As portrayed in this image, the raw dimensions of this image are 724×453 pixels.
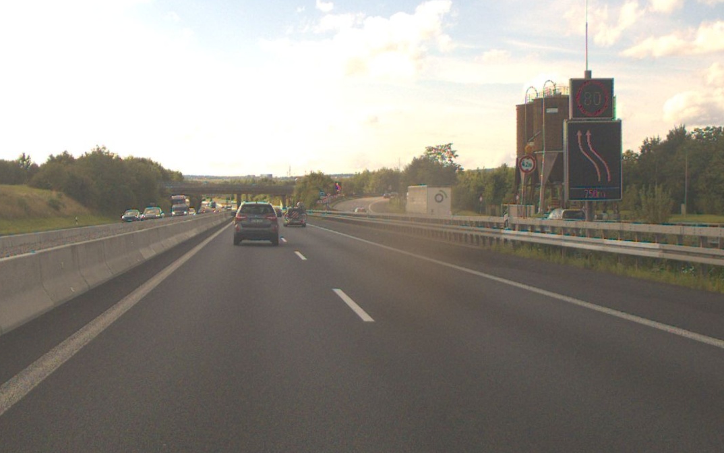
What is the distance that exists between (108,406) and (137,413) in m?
0.53

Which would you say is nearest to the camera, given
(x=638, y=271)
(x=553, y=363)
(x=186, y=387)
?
(x=186, y=387)

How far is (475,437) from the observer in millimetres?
7473

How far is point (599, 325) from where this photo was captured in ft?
48.4

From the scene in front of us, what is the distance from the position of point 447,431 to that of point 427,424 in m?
0.31

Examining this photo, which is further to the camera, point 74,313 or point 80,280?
point 80,280

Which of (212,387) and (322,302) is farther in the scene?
(322,302)

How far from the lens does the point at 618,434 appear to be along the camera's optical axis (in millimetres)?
7634

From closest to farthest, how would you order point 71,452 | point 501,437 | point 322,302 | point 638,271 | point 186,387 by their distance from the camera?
point 71,452 → point 501,437 → point 186,387 → point 322,302 → point 638,271

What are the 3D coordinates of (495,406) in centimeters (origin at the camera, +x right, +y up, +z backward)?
(104, -133, -861)

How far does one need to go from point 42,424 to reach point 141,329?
5996 mm

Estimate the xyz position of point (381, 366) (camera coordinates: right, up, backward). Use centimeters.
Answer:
(19, -130, -1071)

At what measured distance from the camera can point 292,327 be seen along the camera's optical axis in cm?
1421

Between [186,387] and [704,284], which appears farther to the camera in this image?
[704,284]

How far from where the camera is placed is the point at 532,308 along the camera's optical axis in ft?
56.3

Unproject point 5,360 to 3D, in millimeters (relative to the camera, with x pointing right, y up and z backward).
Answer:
(-3521, -1263, -10590)

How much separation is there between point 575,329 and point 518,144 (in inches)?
1315

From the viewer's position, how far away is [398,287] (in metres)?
21.4

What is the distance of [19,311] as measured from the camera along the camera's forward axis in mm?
13745

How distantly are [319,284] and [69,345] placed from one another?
10.2m

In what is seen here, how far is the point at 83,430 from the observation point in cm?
742

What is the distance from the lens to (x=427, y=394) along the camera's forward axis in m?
9.05

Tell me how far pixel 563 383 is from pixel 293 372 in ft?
8.05
